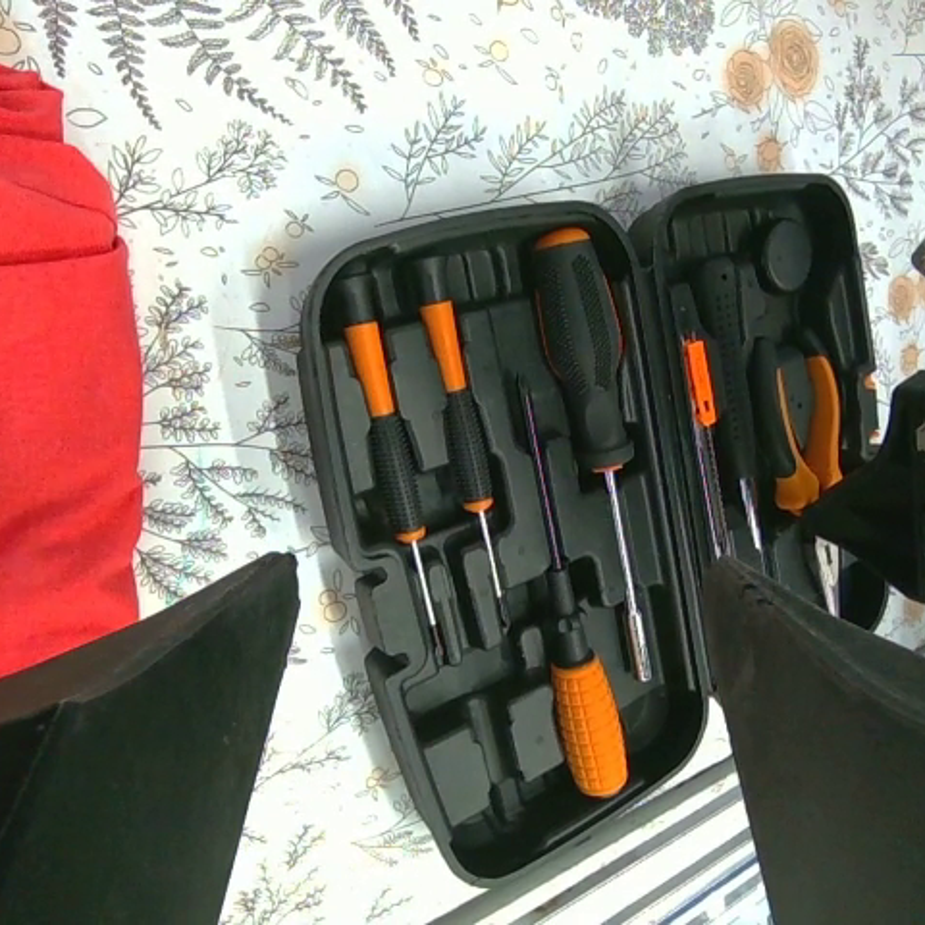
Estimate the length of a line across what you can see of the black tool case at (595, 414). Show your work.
Physical size ≈ 25.3 cm
Edge pixels: (560, 202), (658, 786)
Size in the image = √((658 - 560)² + (786 - 202)²) = 592 px
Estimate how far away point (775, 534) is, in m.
0.381
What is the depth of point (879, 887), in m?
0.079
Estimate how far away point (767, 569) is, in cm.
37.8
